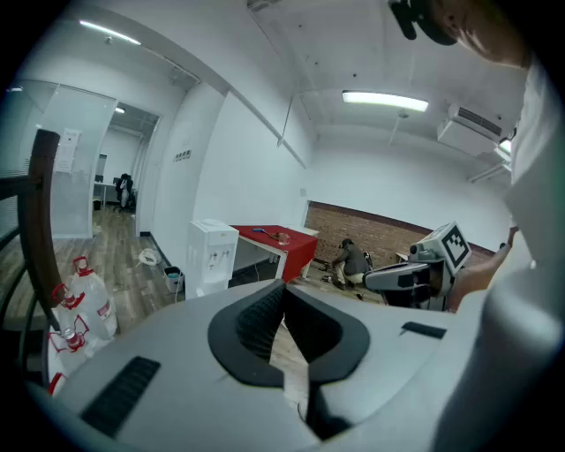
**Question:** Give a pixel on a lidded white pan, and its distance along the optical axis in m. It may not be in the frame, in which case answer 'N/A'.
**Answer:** N/A

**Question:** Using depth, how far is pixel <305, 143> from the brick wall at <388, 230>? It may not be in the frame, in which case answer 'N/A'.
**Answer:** 2.59 m

